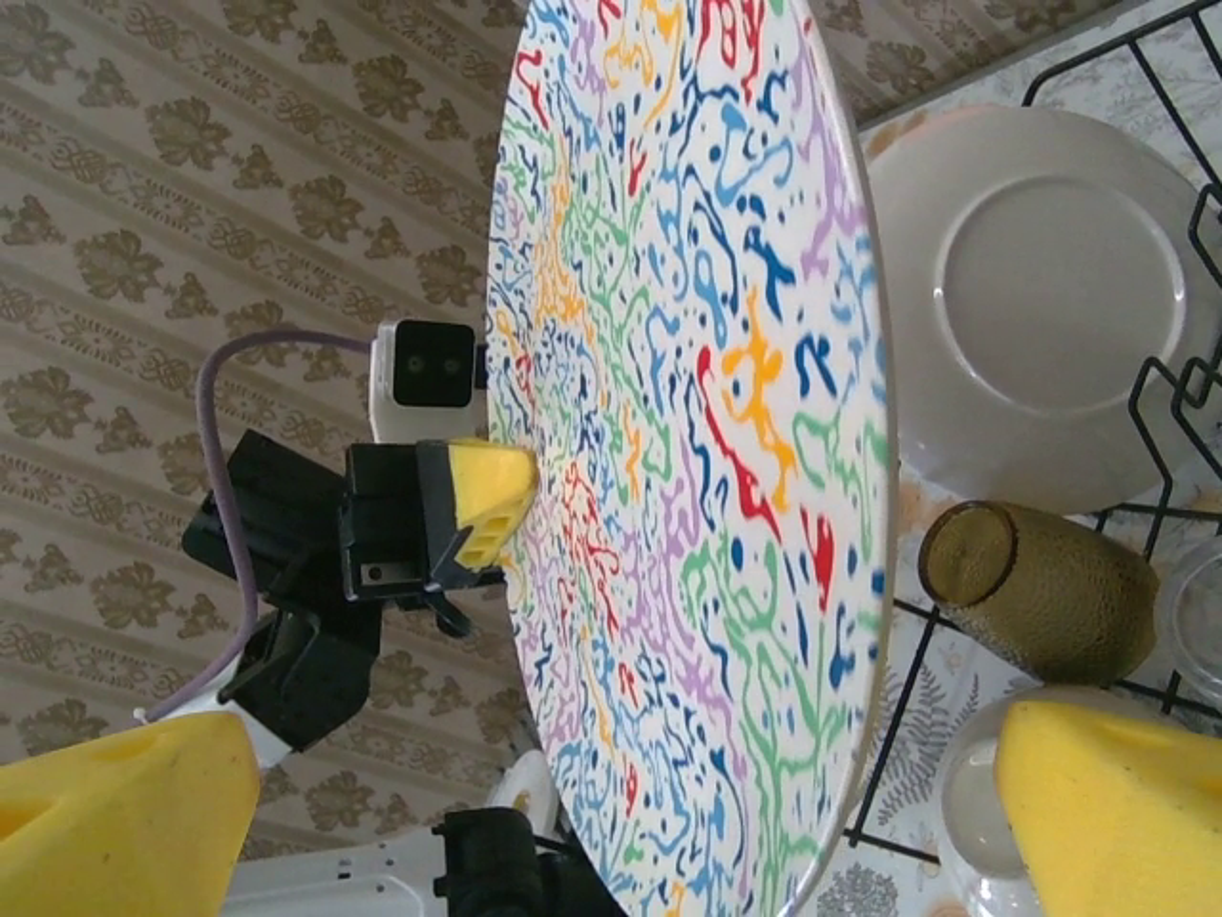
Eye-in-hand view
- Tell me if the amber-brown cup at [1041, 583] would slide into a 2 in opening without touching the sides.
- No.
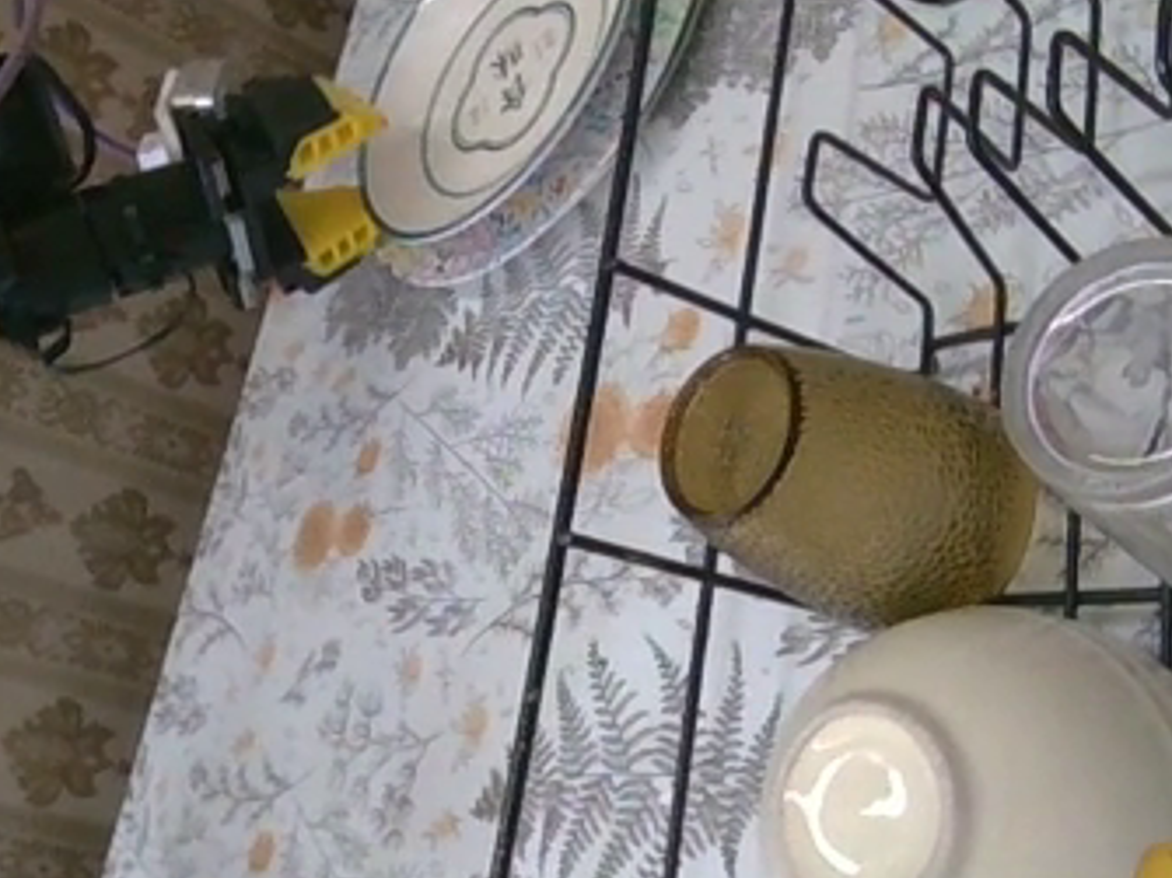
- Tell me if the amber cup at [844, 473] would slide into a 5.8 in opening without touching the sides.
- Yes.
